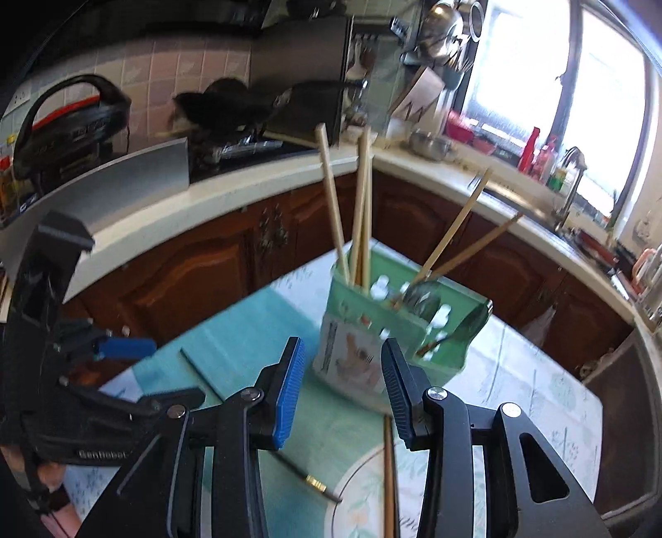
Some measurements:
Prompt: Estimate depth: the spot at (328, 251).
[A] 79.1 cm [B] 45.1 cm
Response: A

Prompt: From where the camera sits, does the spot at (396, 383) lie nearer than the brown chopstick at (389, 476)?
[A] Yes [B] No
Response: A

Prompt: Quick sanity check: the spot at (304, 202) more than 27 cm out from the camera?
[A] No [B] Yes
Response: B

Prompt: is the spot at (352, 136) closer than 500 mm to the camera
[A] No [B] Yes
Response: A

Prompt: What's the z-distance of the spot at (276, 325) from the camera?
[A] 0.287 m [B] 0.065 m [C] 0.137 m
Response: A

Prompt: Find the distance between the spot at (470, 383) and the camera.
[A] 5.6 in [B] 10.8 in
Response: B

